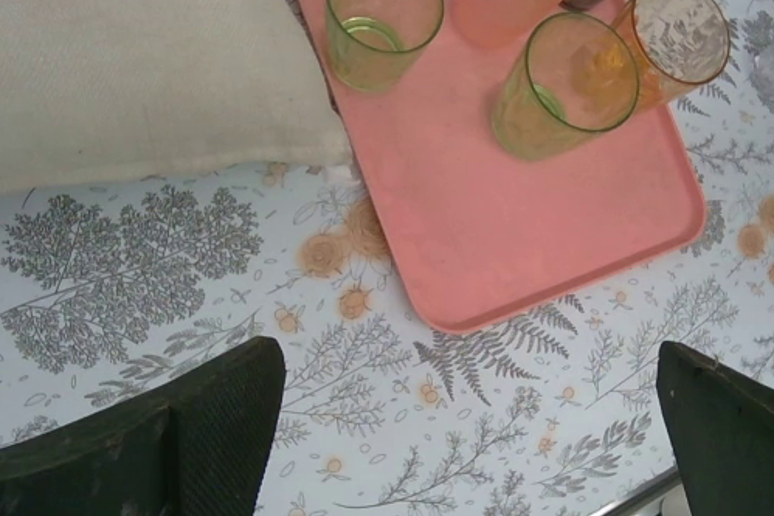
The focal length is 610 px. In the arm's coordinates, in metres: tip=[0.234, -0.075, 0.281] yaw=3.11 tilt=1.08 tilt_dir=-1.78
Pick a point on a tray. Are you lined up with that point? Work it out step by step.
Tray: at (494, 234)
Where the gripper would land if it went straight down: (345, 375)
Offset right in the picture ~ 0.106 m
Offset up in the picture ~ 0.104 m
Picture right, in the arm's axes = (cos(yaw), sin(yaw)) = (cos(3.11), sin(3.11)) = (-1.000, 0.032)
Picture up, in the arm's axes = (-sin(yaw), cos(yaw)) = (-0.032, -1.000)
Move = offset right * picture right + offset up * picture up = 0.106 * (-1.000, 0.032) + 0.104 * (-0.032, -1.000) = (-0.109, -0.101) m
New position = tip + move = (0.234, -0.075) + (-0.109, -0.101) = (0.125, -0.176) m
Length of the move = sqrt((-0.109)**2 + (-0.101)**2) = 0.149 m
Lined up (within 0.02 m)? 0.149 >= 0.02, so no
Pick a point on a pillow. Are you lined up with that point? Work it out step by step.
Pillow: at (143, 48)
Where the gripper would land if it went straight down: (345, 375)
Offset right in the picture ~ -0.114 m
Offset up in the picture ~ 0.149 m
Picture right, in the arm's axes = (cos(yaw), sin(yaw)) = (cos(3.11), sin(3.11)) = (-1.000, 0.032)
Picture up, in the arm's axes = (-sin(yaw), cos(yaw)) = (-0.032, -1.000)
Move = offset right * picture right + offset up * picture up = -0.114 * (-1.000, 0.032) + 0.149 * (-0.032, -1.000) = (0.109, -0.153) m
New position = tip + move = (0.234, -0.075) + (0.109, -0.153) = (0.343, -0.228) m
Length of the move = sqrt(0.109**2 + (-0.153)**2) = 0.188 m
Lined up (within 0.02 m)? 0.188 >= 0.02, so no
